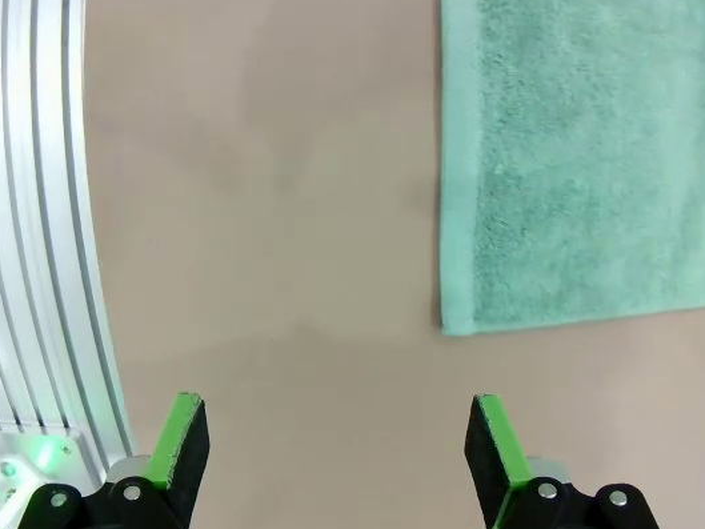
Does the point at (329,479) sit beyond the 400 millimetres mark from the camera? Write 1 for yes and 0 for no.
0
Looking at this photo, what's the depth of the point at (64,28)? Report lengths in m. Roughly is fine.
0.29 metres
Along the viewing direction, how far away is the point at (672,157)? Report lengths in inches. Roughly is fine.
9 inches
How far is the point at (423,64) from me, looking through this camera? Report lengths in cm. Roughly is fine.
20 centimetres
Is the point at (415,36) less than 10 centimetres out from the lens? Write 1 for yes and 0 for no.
0
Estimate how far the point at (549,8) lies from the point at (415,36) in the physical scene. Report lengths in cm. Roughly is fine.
7 centimetres
